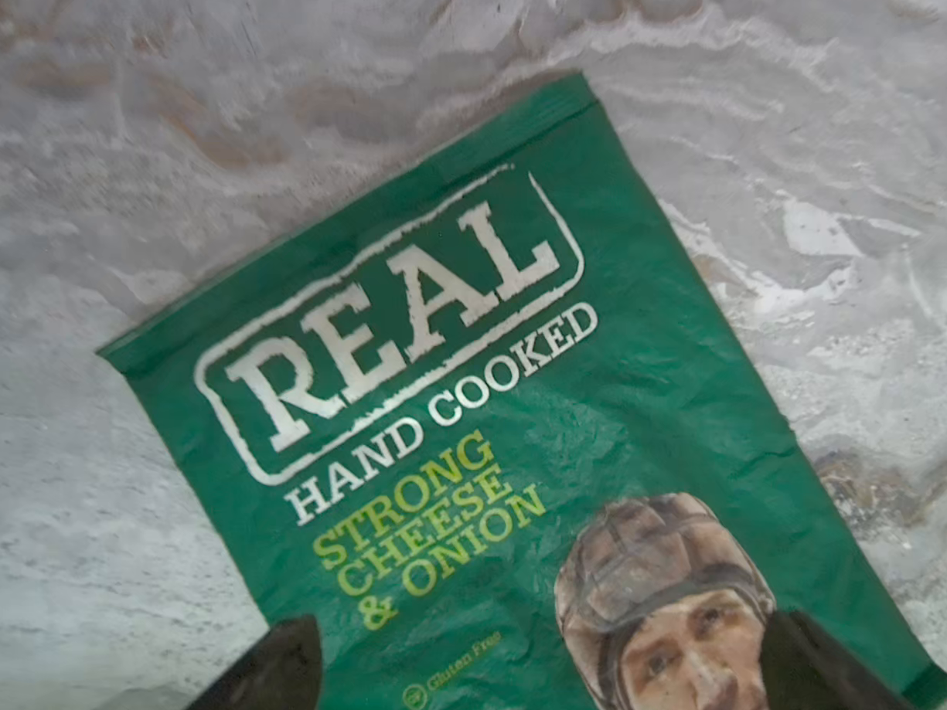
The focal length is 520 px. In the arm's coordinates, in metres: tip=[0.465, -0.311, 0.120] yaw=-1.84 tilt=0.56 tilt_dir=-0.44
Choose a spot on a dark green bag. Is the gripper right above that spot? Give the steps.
Dark green bag: at (474, 429)
Going straight down, the gripper lands at: (514, 511)
Gap right in the picture ≈ -0.014 m
Gap up in the picture ≈ 0.028 m
Picture right, in the arm's axes = (cos(yaw), sin(yaw)) = (cos(-1.84), sin(-1.84)) = (-0.266, -0.964)
Picture up, in the arm's axes = (-sin(yaw), cos(yaw)) = (0.964, -0.266)
Move = gap right * picture right + gap up * picture up = -0.014 * (-0.266, -0.964) + 0.028 * (0.964, -0.266) = (0.031, 0.006) m
Goal = tip + move = (0.465, -0.311) + (0.031, 0.006) = (0.496, -0.305) m
Length of the move = sqrt(0.031^2 + 0.006^2) = 0.032 m
Lined up (within 0.02 m)? 0.032 >= 0.02, so no
